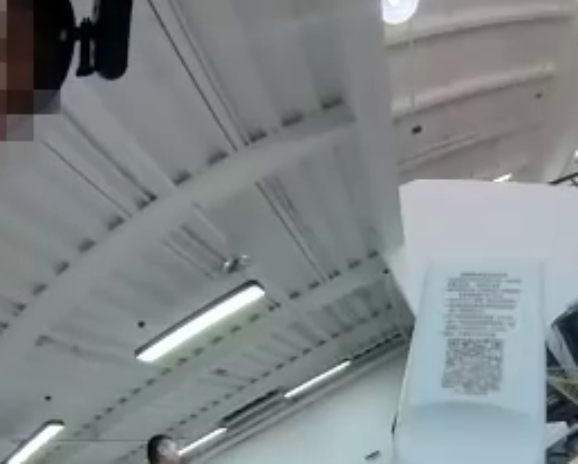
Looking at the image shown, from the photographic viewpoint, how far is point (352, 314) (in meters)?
4.483

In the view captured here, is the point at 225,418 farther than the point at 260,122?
Yes

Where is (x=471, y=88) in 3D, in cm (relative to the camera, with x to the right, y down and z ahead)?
(309.4, -291.3, 589.1)

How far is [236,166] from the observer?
2.114 m

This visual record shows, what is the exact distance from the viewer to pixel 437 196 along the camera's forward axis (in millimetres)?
3803

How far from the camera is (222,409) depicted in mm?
5025

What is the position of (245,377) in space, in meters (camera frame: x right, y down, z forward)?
(-0.712, 1.954, 4.732)

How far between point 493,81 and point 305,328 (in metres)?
5.762

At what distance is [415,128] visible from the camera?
6.448 metres

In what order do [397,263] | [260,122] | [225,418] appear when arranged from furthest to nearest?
[225,418], [397,263], [260,122]

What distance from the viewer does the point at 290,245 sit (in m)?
3.016

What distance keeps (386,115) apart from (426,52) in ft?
15.153

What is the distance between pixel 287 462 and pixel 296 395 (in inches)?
42.21

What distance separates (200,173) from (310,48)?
2.968 ft

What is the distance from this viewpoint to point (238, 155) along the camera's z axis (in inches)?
84.75

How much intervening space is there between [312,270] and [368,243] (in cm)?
60.3

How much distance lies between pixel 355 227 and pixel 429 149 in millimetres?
4717

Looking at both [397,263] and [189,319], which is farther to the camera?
[397,263]

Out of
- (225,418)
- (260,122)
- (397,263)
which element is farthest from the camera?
(225,418)

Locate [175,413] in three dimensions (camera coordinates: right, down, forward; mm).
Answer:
(-1778, 2386, 4696)

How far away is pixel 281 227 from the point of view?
110.54 inches

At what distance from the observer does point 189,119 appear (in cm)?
195.7

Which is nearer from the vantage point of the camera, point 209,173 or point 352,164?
point 209,173
